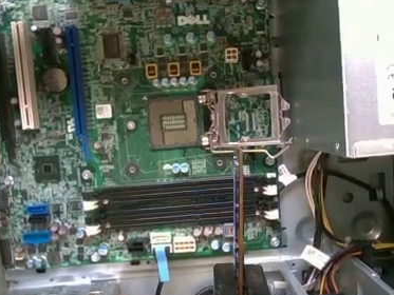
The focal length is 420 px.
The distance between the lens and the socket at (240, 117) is 14.1 in.
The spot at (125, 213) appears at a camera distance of 14.0 in.
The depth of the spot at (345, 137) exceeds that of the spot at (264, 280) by 2.8 in.
